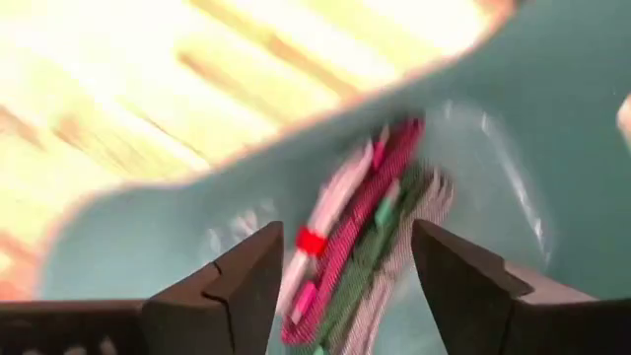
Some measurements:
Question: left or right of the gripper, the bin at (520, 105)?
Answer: Right.

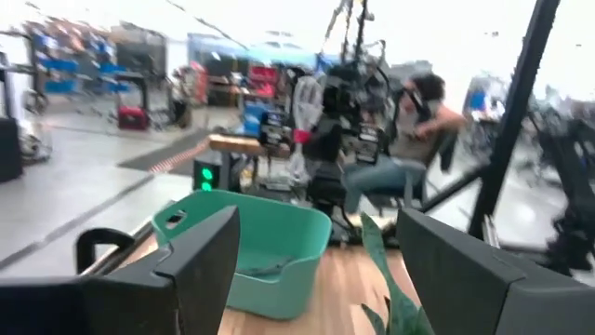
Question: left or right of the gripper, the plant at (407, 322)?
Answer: Right.

